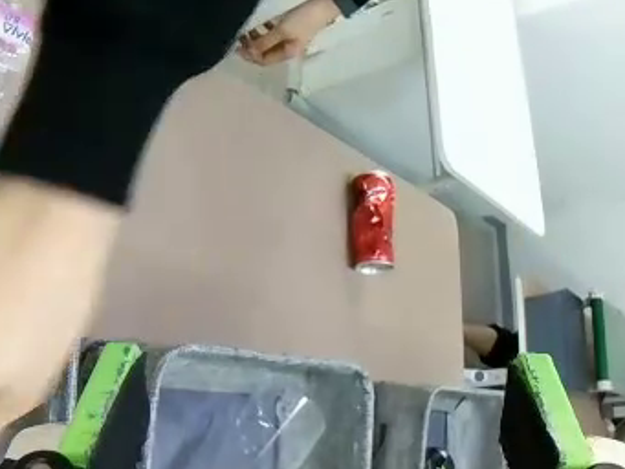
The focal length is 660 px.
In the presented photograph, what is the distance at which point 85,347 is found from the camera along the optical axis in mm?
515

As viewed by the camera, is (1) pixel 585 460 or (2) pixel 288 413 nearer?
(1) pixel 585 460

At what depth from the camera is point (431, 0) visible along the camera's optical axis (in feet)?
4.425

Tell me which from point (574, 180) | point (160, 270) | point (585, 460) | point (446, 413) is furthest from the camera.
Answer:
point (574, 180)

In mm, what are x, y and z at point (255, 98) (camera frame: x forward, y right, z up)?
(762, -66, 159)

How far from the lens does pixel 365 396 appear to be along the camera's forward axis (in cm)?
65.0

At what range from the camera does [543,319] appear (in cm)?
199.6

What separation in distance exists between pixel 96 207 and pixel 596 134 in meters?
2.867

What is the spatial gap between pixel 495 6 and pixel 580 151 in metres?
1.401

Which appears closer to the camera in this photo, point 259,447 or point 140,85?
point 140,85

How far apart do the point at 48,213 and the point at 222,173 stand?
1.432 feet

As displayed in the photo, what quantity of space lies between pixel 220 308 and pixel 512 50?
4.743 ft

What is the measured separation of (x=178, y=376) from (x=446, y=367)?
58.8 cm

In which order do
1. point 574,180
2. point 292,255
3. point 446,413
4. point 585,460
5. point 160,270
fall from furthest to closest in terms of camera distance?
point 574,180, point 446,413, point 292,255, point 160,270, point 585,460

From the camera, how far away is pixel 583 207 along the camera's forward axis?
3.544m

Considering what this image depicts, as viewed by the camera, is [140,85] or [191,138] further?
[191,138]

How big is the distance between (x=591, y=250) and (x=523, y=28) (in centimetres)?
180.0

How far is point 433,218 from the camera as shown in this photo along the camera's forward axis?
1090 millimetres

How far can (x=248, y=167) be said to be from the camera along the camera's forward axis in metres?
0.729

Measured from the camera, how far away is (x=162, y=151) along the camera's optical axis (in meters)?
0.628

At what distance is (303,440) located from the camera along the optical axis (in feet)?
2.214

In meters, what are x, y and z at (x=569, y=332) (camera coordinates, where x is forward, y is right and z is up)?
(2.001, 0.817, -0.317)

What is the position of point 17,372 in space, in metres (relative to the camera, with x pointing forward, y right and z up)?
(0.250, -0.120, -0.058)
